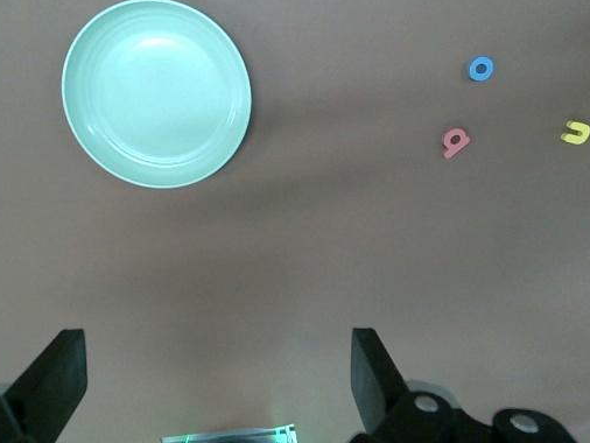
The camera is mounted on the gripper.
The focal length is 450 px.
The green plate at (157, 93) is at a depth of 48.5 centimeters.
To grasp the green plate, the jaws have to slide left.
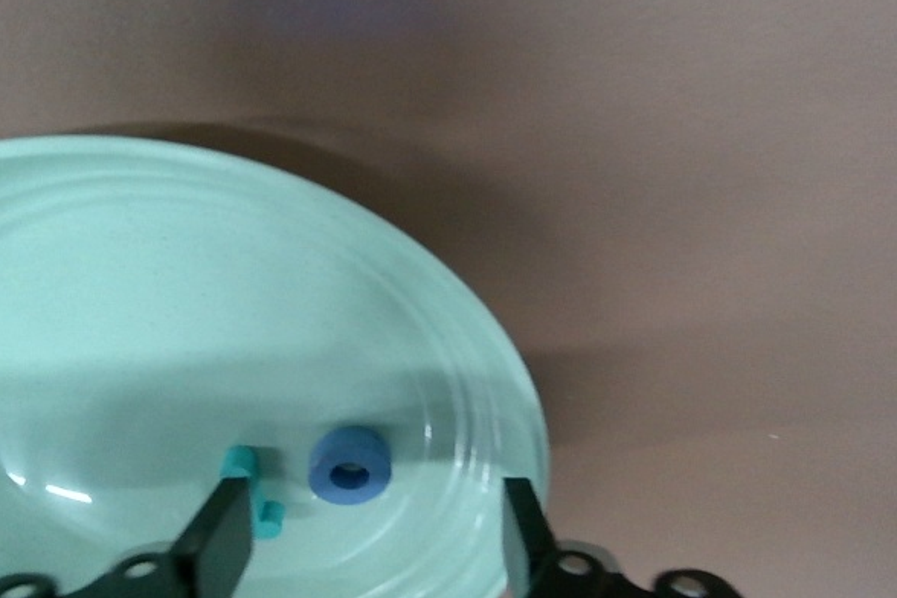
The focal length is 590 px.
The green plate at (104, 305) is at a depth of 14.7 centimeters.
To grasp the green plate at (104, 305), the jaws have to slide left.
